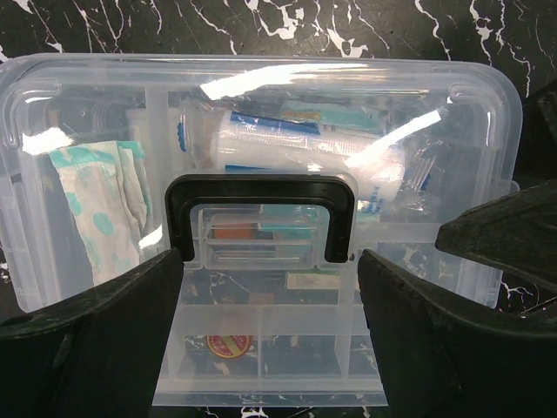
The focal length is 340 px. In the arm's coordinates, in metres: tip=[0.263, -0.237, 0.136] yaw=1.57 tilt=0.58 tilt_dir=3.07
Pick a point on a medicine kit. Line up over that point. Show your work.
Medicine kit: at (271, 167)
Spot straight below the gripper: (267, 248)
Offset right in the image ≈ 0.002 m
Offset up in the image ≈ 0.037 m
Image right, in the arm's axes = (cos(yaw), sin(yaw)) = (cos(1.57), sin(1.57)) = (0.001, 1.000)
Image up, in the arm's axes = (-sin(yaw), cos(yaw)) = (-1.000, 0.001)
Move = offset right × image right + offset up × image up = 0.002 × (0.001, 1.000) + 0.037 × (-1.000, 0.001) = (-0.037, 0.002) m
Goal = tip + move = (0.263, -0.237) + (-0.037, 0.002) = (0.226, -0.235) m
Length of the move = √((-0.037)² + 0.002²) = 0.037 m
Already lined up (within 0.02 m)? 0.037 ≥ 0.02, so no
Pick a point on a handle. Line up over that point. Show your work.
Handle: at (190, 191)
Spot straight below the gripper: (267, 248)
Offset right in the image ≈ -0.032 m
Offset up in the image ≈ 0.028 m
Image right, in the arm's axes = (cos(yaw), sin(yaw)) = (cos(1.57), sin(1.57)) = (0.001, 1.000)
Image up, in the arm's axes = (-sin(yaw), cos(yaw)) = (-1.000, 0.001)
Move = offset right × image right + offset up × image up = -0.032 × (0.001, 1.000) + 0.028 × (-1.000, 0.001) = (-0.028, -0.032) m
Goal = tip + move = (0.263, -0.237) + (-0.028, -0.032) = (0.235, -0.269) m
Length of the move = √((-0.028)² + (-0.032)²) = 0.043 m
Already lined up (within 0.02 m)? 0.043 ≥ 0.02, so no
